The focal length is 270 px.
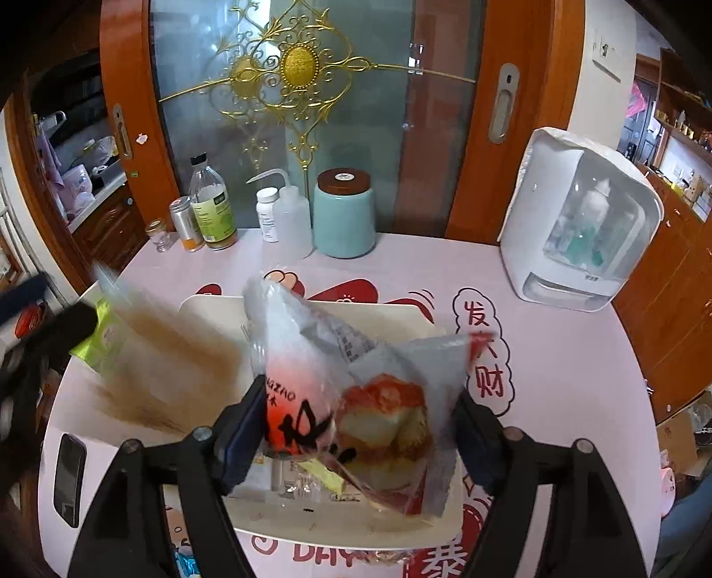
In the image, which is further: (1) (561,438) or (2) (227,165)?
(2) (227,165)

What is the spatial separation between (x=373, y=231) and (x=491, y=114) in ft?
1.011

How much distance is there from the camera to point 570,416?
0.281 metres

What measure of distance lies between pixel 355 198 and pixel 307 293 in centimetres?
16.3

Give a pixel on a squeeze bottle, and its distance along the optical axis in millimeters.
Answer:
[291,222], 417 millimeters

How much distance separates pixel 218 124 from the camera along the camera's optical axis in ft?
1.281

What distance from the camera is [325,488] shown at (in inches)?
8.17

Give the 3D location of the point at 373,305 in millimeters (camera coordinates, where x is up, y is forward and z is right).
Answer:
(1, 292, 18)

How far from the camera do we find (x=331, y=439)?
82mm

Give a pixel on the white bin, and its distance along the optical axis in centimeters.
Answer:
(356,529), 19.8 centimeters

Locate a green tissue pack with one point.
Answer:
(95,338)

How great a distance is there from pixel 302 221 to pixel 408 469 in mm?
403

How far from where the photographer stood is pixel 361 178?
0.398m

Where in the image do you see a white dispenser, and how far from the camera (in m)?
(578,222), 0.296 m

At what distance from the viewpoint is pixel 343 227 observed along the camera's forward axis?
1.372ft

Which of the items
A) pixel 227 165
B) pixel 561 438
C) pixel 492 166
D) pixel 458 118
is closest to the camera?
pixel 561 438

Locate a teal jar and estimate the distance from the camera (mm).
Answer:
(345,213), 400 mm

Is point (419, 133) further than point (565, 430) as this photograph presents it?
Yes

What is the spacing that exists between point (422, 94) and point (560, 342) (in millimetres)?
478

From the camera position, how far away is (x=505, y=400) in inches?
12.06

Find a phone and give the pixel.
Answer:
(69, 478)

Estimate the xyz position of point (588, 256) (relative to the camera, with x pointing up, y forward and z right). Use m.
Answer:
(0.081, 0.318, 0.377)

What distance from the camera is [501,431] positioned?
7.0 centimetres
